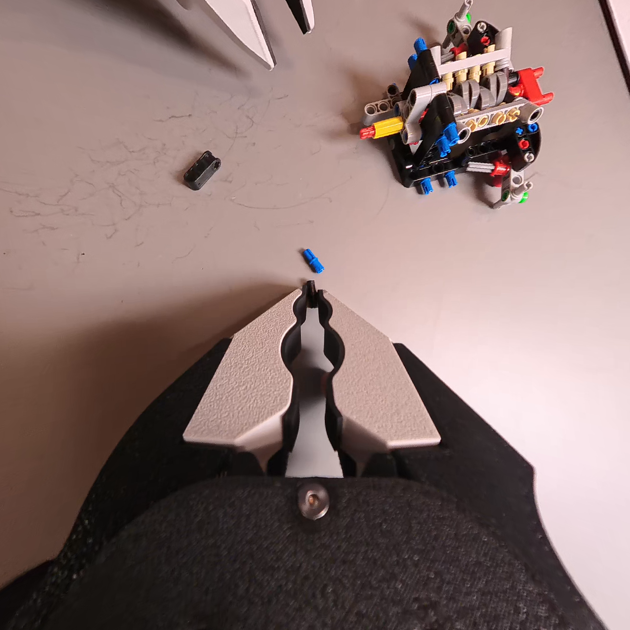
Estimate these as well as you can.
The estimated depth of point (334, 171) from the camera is 0.164 meters.
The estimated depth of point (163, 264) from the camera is 0.152 meters.
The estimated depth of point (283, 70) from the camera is 0.167 meters.
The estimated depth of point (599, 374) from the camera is 0.167 meters.
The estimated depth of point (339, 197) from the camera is 0.163 meters.
